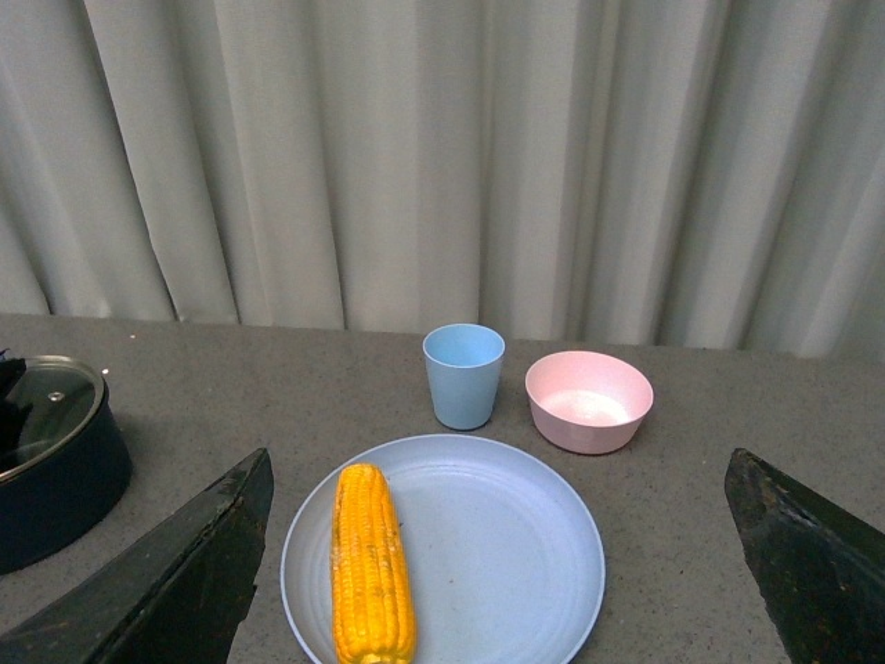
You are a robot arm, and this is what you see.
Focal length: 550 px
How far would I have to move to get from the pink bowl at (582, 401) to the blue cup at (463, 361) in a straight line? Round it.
Around 13 centimeters.
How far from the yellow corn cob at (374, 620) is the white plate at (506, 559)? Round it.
Around 12 centimeters.
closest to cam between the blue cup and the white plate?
The white plate.
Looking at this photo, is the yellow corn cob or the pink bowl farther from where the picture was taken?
The pink bowl.
